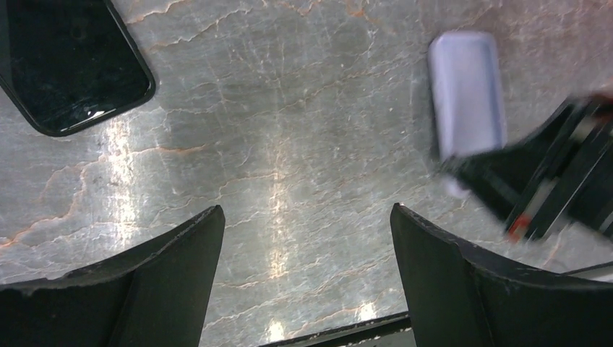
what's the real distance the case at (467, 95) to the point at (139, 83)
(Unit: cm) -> 29.9 centimetres
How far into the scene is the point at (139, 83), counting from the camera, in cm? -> 20.2 centimetres
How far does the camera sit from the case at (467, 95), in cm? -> 32.2 centimetres
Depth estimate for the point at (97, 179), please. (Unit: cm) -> 21.3 centimetres
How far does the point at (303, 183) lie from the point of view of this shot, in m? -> 0.271 metres
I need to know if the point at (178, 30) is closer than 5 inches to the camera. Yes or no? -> No
